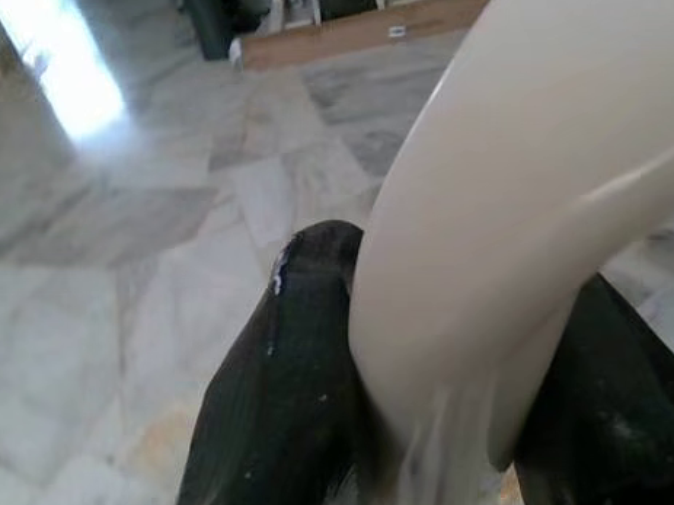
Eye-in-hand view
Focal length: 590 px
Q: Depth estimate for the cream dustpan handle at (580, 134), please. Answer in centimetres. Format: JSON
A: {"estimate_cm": 6.7}
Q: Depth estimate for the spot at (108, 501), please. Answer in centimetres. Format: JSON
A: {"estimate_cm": 89.6}
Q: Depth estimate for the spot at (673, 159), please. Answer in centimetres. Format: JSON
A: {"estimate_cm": 6.5}
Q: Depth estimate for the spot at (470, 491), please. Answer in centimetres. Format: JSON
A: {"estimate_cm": 7.5}
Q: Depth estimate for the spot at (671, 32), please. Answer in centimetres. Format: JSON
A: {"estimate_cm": 6.2}
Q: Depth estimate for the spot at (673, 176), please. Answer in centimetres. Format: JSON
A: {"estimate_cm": 6.6}
